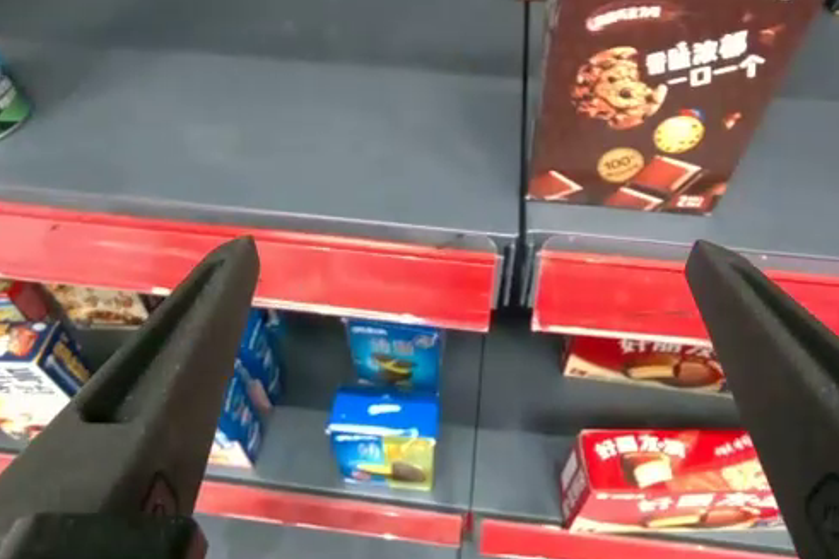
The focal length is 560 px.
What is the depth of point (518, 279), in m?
0.273
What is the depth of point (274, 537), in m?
0.627
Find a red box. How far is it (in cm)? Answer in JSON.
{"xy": [650, 479], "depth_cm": 48.8}
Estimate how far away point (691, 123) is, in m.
0.231
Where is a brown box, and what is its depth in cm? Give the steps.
Position in the image: (672, 36)
Edge pixels: (545, 68), (773, 91)
Span in pixels = sqrt((773 - 545)^2 + (91 - 68)^2) = 229 px
Actual span ≈ 8.9 cm
Depth = focal length * actual span / span in pixels = 560 * 8.9 / 229 = 21.8 cm
